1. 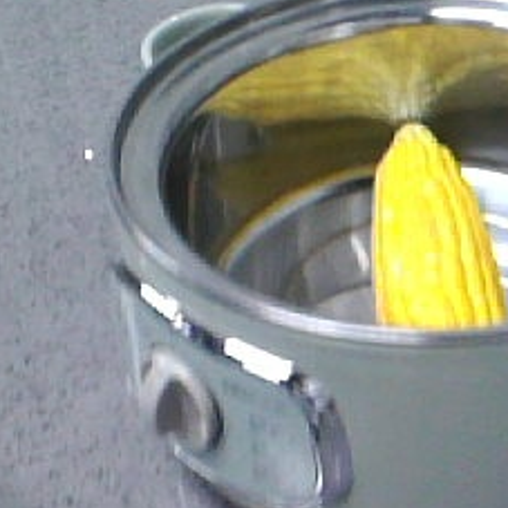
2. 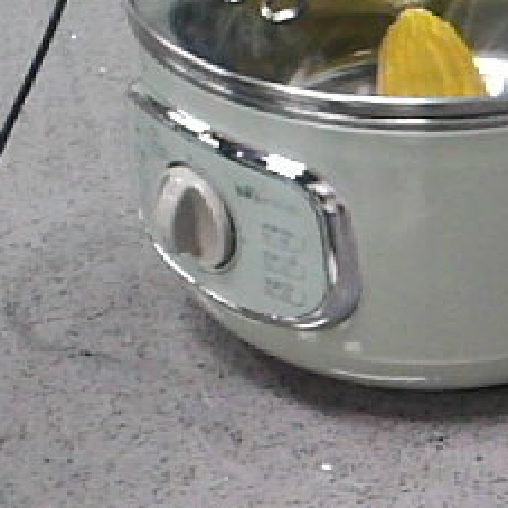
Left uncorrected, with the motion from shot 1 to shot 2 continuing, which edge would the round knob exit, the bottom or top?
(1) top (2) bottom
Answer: 1
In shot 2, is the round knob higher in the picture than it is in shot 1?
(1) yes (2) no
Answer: 1
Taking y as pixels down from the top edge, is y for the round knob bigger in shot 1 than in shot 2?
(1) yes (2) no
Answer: 1
